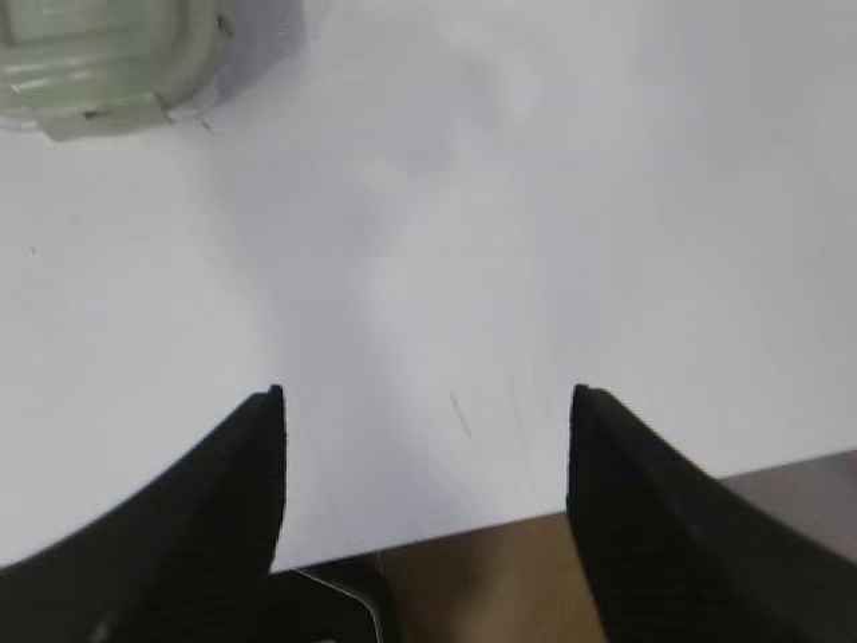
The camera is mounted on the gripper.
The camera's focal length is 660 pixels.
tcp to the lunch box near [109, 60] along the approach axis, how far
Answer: 16.8 cm
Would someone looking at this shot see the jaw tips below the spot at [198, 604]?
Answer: no
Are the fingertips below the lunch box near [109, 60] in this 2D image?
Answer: yes
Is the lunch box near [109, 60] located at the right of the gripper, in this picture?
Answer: no
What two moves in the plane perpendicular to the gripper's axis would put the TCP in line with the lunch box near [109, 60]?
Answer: left by 11.6 cm, then up by 5.1 cm
